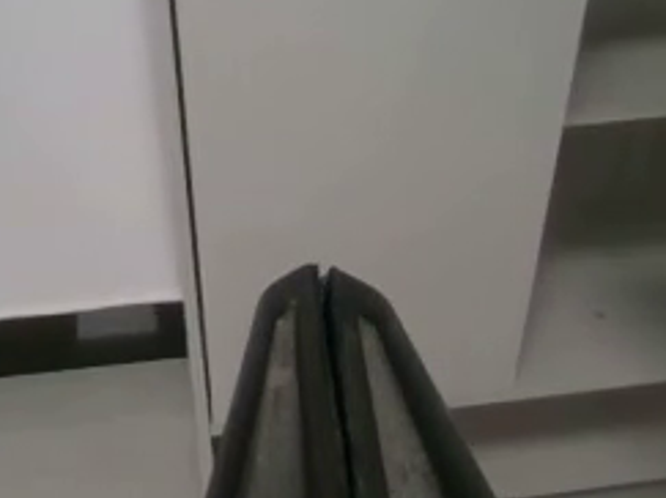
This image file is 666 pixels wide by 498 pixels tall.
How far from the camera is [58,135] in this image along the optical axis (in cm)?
71.2

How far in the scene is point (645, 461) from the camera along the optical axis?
0.766m

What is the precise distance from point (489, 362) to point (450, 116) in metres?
0.195

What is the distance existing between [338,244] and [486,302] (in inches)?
4.69

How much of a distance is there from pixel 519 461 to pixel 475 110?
0.350 meters

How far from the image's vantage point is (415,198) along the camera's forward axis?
1.766 ft

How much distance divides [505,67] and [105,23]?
32.3 centimetres

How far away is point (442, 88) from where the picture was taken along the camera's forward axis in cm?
50.5

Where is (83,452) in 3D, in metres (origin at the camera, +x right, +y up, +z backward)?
(-0.215, -0.175, -0.741)

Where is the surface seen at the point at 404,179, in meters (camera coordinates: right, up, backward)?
(0.039, 0.040, -0.529)

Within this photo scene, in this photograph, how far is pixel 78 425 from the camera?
0.761m

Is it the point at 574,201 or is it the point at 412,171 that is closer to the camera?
the point at 412,171

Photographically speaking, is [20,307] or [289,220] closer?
[289,220]

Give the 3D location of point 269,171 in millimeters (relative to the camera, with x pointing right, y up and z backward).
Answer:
(-37, 43, -501)

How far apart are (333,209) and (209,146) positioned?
8.5 cm

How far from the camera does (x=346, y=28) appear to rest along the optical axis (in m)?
0.470

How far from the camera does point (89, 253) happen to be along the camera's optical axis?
770 mm

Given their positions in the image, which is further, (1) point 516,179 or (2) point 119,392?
(2) point 119,392

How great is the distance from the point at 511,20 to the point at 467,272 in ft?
0.523

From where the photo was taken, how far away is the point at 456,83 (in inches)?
19.87

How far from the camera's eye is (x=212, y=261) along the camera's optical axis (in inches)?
20.54
